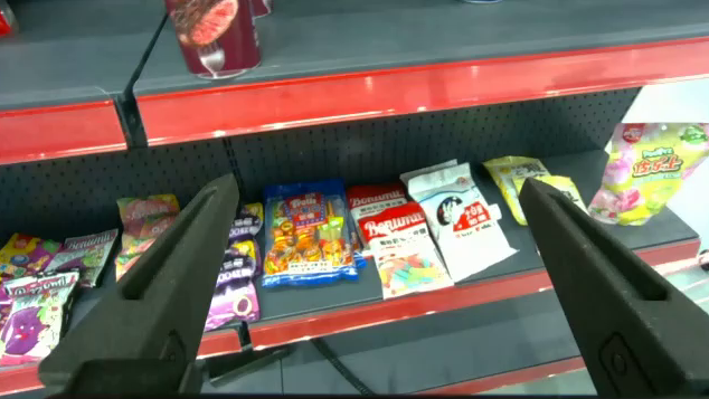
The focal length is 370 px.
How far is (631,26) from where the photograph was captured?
367mm

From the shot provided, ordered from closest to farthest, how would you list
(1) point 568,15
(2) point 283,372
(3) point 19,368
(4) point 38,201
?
(1) point 568,15, (3) point 19,368, (4) point 38,201, (2) point 283,372

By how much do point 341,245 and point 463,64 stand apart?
0.406 m

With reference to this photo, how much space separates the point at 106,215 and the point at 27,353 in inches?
10.87

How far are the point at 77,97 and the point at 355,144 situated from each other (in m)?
0.498

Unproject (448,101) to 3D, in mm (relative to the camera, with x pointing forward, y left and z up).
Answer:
(336, -86, 89)

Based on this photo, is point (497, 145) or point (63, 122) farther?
point (497, 145)

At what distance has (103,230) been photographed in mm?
767

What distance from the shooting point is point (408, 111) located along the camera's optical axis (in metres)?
0.334

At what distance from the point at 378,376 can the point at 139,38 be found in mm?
867

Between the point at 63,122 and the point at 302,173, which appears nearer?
the point at 63,122

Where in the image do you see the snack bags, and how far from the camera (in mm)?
[310, 226], 683 mm

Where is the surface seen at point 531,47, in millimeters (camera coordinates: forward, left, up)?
(336, -162, 139)

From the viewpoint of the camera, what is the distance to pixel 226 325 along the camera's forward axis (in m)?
0.575

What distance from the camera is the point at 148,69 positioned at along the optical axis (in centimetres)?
32.6

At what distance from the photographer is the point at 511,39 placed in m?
0.351

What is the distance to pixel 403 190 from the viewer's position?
0.776 m

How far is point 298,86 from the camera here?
0.310 meters
